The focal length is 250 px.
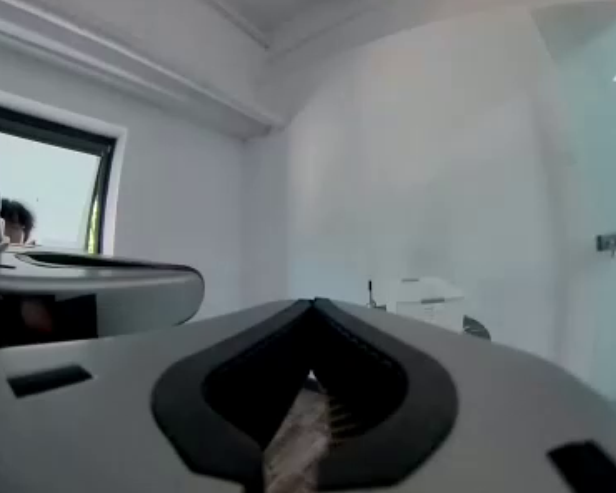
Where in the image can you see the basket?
[420, 293]

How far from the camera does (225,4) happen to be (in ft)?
5.496

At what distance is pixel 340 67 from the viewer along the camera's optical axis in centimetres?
157.0

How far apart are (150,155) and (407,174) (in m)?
1.753

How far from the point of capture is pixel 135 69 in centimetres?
108.6

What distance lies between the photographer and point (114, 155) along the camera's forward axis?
4.866 feet

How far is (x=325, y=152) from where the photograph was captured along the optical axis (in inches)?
67.11

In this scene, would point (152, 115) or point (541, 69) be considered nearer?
point (541, 69)

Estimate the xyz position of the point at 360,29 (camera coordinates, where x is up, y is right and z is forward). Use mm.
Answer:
(1782, 440, 1555)

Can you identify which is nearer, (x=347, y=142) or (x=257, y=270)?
(x=347, y=142)

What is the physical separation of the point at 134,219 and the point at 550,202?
2.482 m

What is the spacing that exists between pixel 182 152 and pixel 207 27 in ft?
4.140

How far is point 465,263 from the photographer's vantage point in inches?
50.13

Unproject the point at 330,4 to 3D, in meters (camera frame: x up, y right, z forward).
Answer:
(2.270, 0.202, 1.669)

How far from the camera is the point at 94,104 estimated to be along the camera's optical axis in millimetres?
1181

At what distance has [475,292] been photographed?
125.6cm

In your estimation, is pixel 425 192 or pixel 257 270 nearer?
pixel 425 192

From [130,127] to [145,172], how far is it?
0.336 metres
